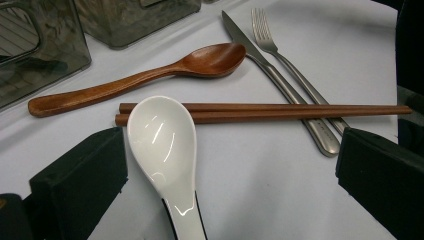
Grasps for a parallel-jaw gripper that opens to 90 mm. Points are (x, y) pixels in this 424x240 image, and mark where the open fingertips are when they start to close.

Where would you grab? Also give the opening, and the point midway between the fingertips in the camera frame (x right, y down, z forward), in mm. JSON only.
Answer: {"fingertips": [[330, 101], [348, 128]], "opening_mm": 32, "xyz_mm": [112, -5, 190]}

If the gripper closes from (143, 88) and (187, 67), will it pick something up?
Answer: No

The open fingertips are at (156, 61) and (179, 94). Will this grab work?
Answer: Yes

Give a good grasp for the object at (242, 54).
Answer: [[148, 69], [162, 90]]

